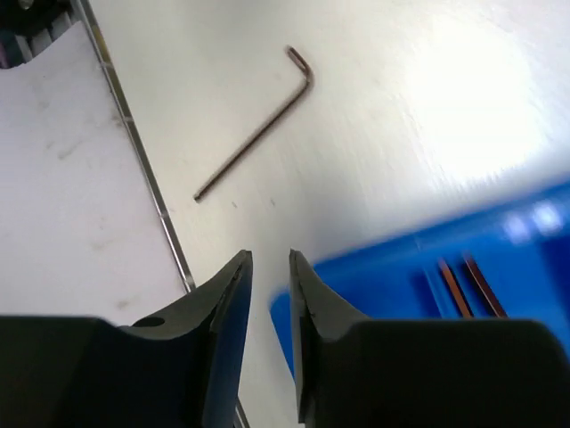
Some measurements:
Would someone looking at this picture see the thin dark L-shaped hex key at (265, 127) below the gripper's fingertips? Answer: No.
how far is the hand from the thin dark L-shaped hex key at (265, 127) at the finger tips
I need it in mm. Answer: 159 mm.
